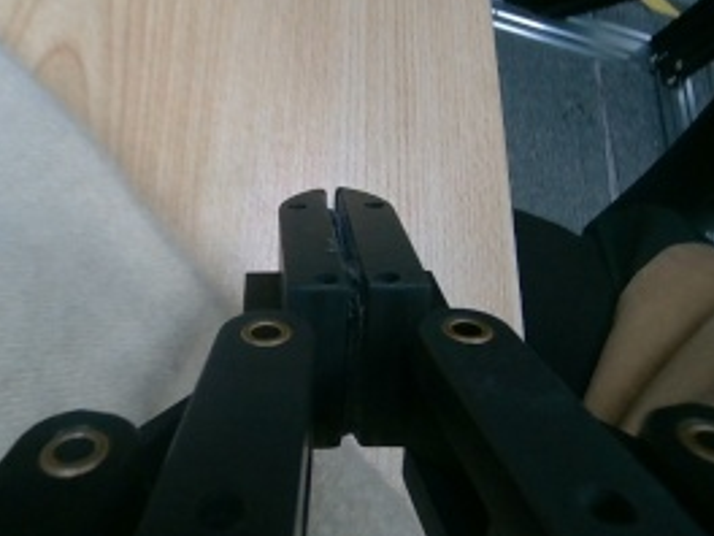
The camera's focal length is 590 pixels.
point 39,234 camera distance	10 centimetres
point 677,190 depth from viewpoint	31 centimetres
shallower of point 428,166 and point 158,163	point 158,163
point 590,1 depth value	84 centimetres
